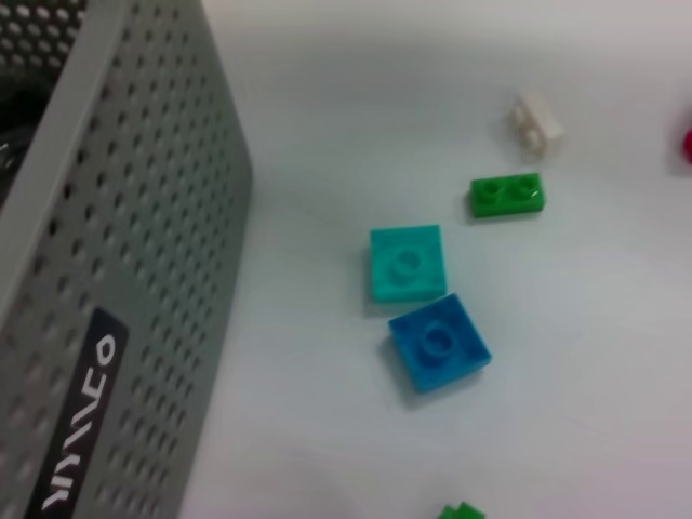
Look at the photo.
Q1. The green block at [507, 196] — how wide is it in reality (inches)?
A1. It's about 0.7 in across.

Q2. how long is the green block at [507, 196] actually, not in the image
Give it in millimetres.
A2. Estimated 33 mm.

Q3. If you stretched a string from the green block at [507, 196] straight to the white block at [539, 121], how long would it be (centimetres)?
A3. Best guess: 4.5 cm.

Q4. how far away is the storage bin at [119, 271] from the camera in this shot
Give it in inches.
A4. 7.3 in or so.

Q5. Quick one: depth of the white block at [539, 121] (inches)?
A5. Somewhere near 12.5 in.

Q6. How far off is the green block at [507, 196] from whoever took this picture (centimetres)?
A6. The depth is 30.0 cm.

